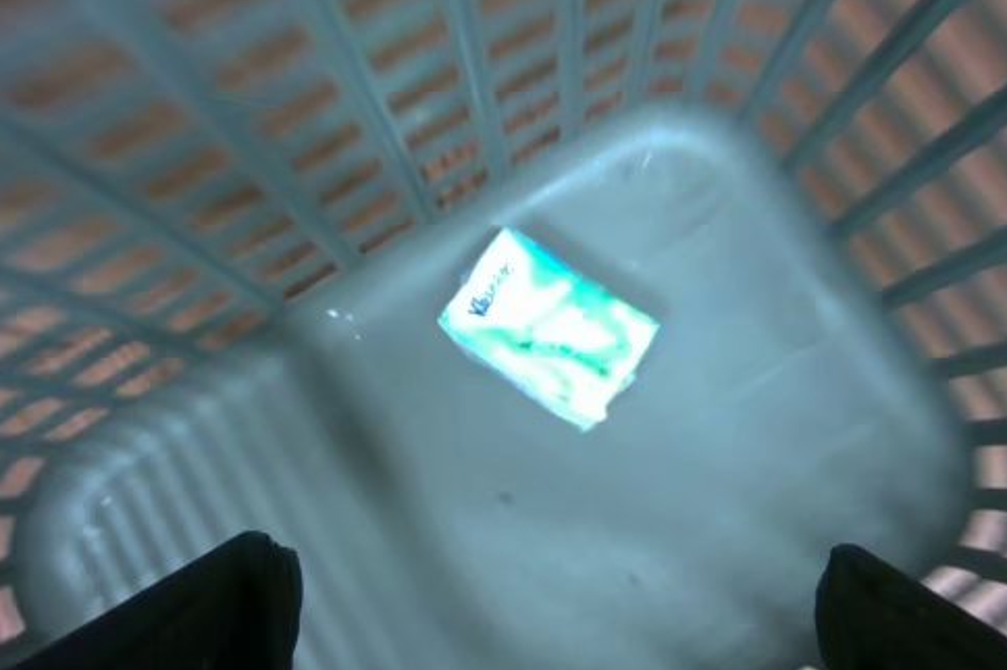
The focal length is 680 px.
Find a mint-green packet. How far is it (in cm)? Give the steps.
Pixel: (533, 321)
Edges: (470, 275), (629, 383)
Size in the image = sqrt((629 - 470)**2 + (383 - 275)**2) = 192 px
True size ~ 7.6 cm
Distance from the camera = focal length * true size / size in the image = 680 * 7.6 / 192 = 26.9 cm
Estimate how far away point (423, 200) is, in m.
0.268
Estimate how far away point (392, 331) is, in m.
0.293
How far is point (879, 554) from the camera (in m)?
0.277
